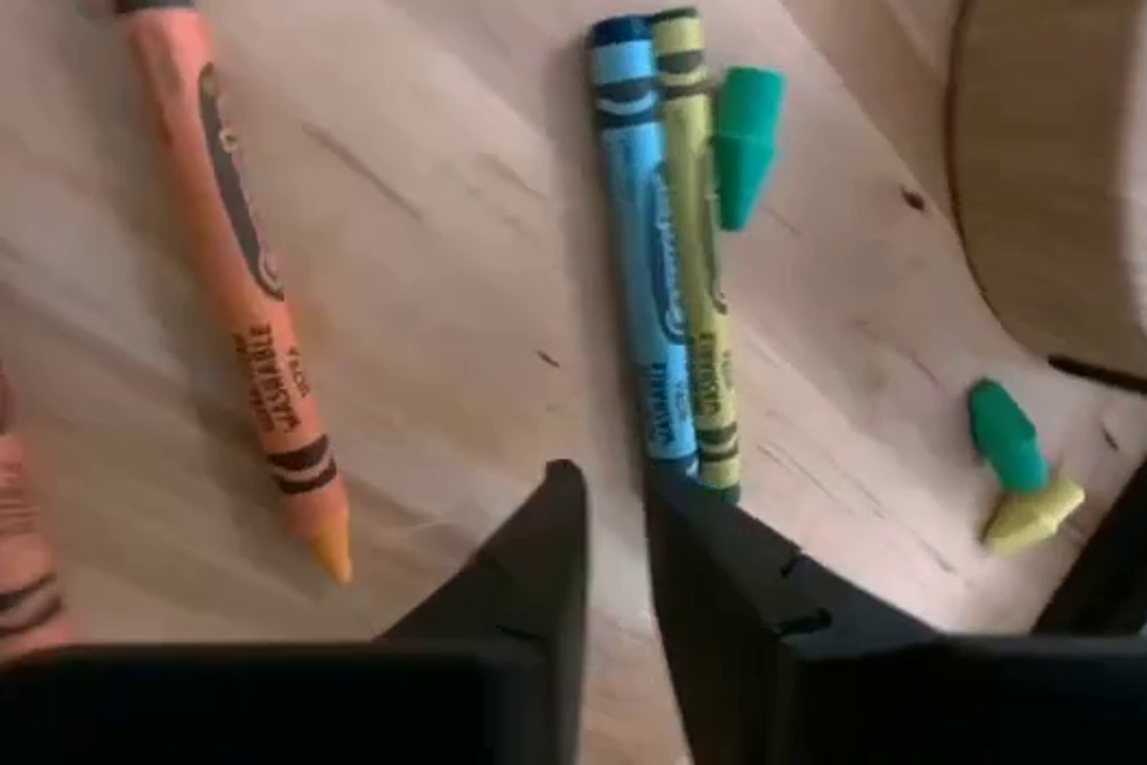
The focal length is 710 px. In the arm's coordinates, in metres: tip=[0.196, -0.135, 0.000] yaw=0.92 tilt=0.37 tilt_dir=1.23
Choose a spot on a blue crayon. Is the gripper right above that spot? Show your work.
Blue crayon: at (621, 40)
Going straight down, the gripper lands at: (590, 457)
Offset right in the picture ≈ 0.001 m
Offset up in the picture ≈ 0.066 m
Picture right, in the arm's axes = (cos(yaw), sin(yaw)) = (cos(0.92), sin(0.92)) = (0.606, 0.796)
Picture up, in the arm's axes = (-sin(yaw), cos(yaw)) = (-0.796, 0.606)
Move = offset right × picture right + offset up × picture up = 0.001 × (0.606, 0.796) + 0.066 × (-0.796, 0.606) = (-0.052, 0.041) m
New position = tip + move = (0.196, -0.135) + (-0.052, 0.041) = (0.144, -0.094) m
Distance to move = √((-0.052)² + 0.041²) = 0.066 m
Lined up (within 0.02 m)? 0.066 ≥ 0.02, so no
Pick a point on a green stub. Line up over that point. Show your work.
Green stub: at (752, 88)
Going straight down, the gripper lands at: (590, 457)
Offset right in the picture ≈ 0.023 m
Offset up in the picture ≈ 0.060 m
Picture right, in the arm's axes = (cos(yaw), sin(yaw)) = (cos(0.92), sin(0.92)) = (0.606, 0.796)
Picture up, in the arm's axes = (-sin(yaw), cos(yaw)) = (-0.796, 0.606)
Move = offset right × picture right + offset up × picture up = 0.023 × (0.606, 0.796) + 0.060 × (-0.796, 0.606) = (-0.034, 0.055) m
New position = tip + move = (0.196, -0.135) + (-0.034, 0.055) = (0.162, -0.080) m
Distance to move = √((-0.034)² + 0.055²) = 0.065 m
Lined up to begin with (within 0.02 m)? 0.065 ≥ 0.02, so no
